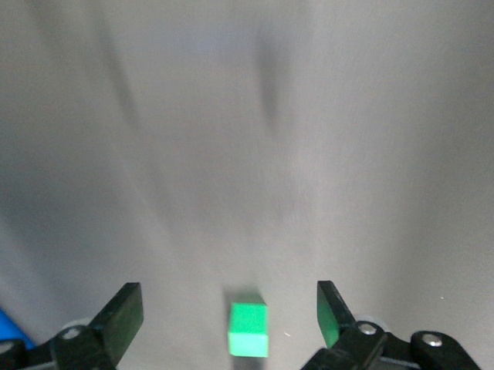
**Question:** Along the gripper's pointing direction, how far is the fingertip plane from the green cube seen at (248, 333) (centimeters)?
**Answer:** 11.9

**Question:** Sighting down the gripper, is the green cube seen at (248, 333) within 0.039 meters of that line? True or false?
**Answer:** false

